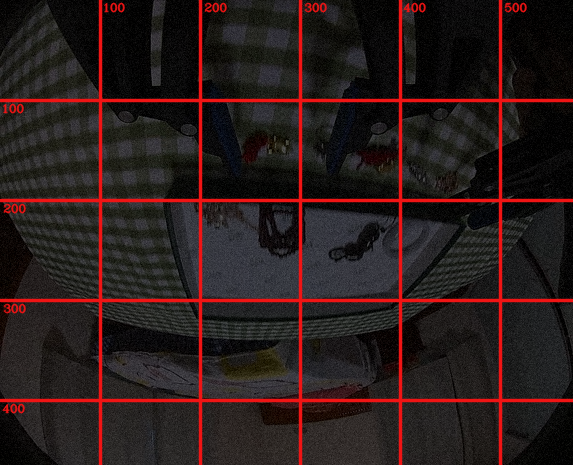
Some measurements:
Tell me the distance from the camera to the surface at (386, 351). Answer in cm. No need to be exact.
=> 171 cm
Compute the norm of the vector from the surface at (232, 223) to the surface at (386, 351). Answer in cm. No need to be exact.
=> 221 cm
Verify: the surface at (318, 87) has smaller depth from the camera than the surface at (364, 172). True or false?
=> true
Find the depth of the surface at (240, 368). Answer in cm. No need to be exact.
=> 54 cm
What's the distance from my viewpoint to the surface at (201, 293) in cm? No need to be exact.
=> 29 cm
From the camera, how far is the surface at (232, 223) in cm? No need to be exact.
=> 21 cm
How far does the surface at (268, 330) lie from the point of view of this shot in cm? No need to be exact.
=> 46 cm
